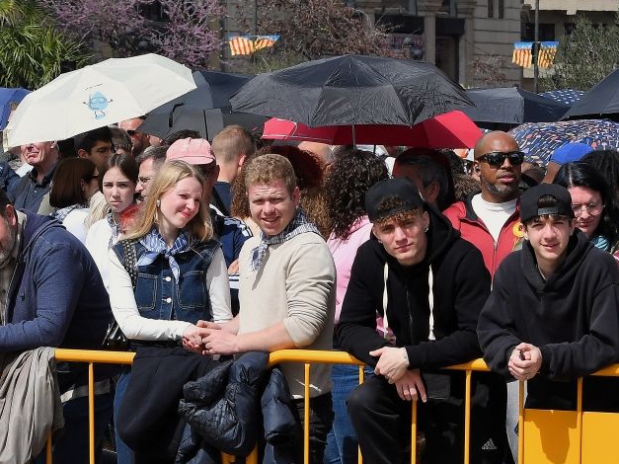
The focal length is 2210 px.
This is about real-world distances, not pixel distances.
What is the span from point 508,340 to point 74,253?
1.85 metres

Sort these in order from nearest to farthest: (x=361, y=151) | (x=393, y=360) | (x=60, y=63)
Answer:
(x=393, y=360)
(x=361, y=151)
(x=60, y=63)

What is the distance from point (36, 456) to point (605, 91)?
6.89 meters

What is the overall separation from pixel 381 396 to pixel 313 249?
2.12 ft

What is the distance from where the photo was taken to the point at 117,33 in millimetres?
58431

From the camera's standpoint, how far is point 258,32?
60.9 metres

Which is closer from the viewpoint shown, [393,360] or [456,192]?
[393,360]

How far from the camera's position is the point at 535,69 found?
213 ft

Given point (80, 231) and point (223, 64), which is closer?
point (80, 231)

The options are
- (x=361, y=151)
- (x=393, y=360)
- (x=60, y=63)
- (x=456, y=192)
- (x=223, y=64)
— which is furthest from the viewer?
(x=223, y=64)

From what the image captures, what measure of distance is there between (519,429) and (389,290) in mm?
705

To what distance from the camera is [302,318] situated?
8361 mm

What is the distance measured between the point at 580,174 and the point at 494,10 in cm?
6894

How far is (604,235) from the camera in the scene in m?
8.93

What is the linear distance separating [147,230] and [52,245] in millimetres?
413

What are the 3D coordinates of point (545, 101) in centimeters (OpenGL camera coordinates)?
(217, 120, -2043)

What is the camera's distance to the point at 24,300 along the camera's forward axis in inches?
345

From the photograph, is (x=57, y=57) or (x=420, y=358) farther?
(x=57, y=57)

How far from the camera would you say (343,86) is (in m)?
11.8

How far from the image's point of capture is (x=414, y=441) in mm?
8176

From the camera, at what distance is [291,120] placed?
1200 centimetres

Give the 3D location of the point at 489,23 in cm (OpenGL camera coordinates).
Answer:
(619, 720, -7663)

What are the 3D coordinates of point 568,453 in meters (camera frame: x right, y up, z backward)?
(0.93, -0.80, -8.00)
